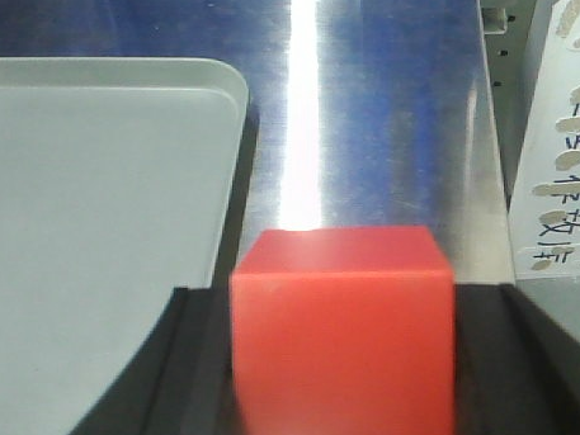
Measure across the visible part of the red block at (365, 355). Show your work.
True span ≈ 3.3 cm
Edge pixels: (232, 355), (454, 355)
Span in pixels = 454 - 232 = 222 px
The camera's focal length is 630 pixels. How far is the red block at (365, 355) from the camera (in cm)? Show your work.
Depth = focal length × true span / span in pixels = 630 × 3.3 / 222 = 9.4 cm
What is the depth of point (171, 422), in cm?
8.2
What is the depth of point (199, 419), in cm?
8.2
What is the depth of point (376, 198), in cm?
32.6
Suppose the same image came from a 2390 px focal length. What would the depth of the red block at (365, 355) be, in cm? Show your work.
Depth = focal length × true span / span in pixels = 2390 × 3.3 / 222 = 35.5 cm
